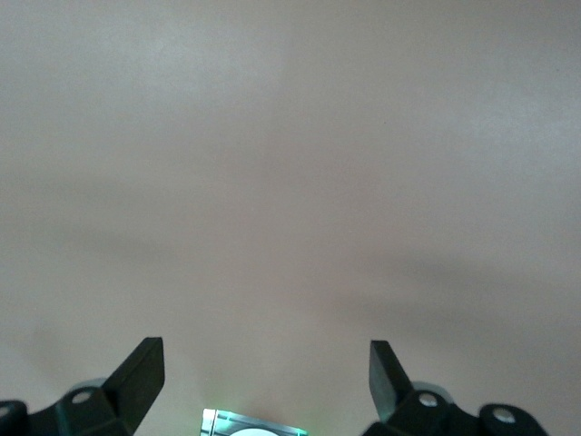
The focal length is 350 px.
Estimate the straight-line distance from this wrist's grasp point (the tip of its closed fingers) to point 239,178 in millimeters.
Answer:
411

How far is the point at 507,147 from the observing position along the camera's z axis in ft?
1.678

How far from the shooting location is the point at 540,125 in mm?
502

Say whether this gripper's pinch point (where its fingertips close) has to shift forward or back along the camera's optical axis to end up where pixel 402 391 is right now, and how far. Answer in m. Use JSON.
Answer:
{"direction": "back", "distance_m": 0.051}

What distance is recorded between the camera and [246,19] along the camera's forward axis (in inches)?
19.70

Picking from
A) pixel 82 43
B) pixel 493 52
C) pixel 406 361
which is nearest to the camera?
pixel 493 52

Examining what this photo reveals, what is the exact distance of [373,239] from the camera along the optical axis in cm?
55.5

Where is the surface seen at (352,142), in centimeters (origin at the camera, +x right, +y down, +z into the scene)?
(9.0, -11.6, 52.6)

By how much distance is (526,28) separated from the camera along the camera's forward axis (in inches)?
18.79

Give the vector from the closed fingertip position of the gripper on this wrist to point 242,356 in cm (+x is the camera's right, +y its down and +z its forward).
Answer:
(-7.7, 18.2, 45.3)

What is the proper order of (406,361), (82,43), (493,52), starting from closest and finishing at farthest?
1. (493,52)
2. (82,43)
3. (406,361)

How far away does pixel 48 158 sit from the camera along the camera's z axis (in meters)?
0.565

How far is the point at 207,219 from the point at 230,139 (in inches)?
5.22

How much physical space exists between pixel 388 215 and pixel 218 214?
26.9 cm

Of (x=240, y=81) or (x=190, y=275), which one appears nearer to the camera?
(x=240, y=81)

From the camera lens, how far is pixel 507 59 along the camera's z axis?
0.487 metres

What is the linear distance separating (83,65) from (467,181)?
1.991 ft

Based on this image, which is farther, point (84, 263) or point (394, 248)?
point (84, 263)

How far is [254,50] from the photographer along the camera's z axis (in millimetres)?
508

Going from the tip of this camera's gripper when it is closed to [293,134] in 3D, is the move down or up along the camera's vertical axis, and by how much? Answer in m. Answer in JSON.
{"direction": "up", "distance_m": 0.187}

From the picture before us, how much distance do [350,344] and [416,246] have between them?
7.88 inches

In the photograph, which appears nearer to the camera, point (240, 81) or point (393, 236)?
point (240, 81)

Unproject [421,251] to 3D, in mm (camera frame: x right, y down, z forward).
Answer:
(203, 50, 553)

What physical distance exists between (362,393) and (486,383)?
8.23 inches

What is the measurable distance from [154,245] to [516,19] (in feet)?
2.071

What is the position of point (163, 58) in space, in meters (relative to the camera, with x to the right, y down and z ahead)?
(-0.192, -0.240, 0.520)

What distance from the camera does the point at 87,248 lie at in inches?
23.38
